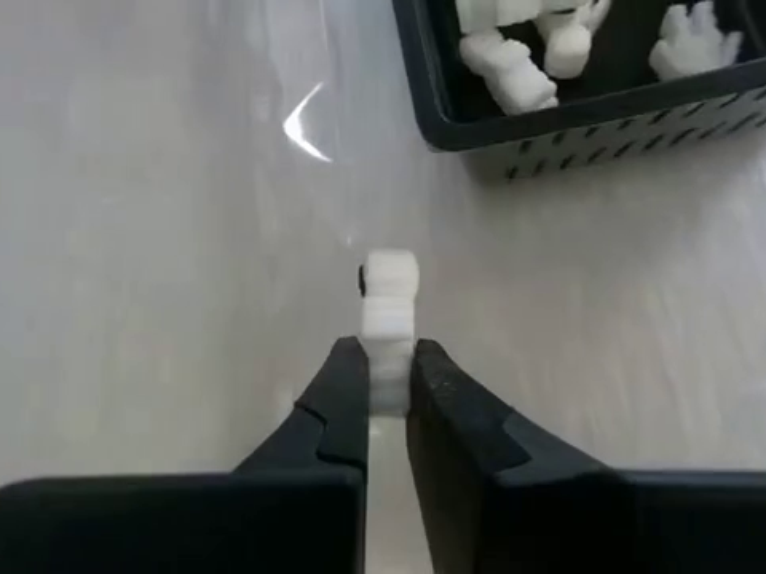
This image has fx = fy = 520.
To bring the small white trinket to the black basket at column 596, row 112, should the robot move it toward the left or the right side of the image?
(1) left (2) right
(2) right
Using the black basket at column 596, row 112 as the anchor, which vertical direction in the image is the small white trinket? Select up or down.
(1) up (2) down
(2) down
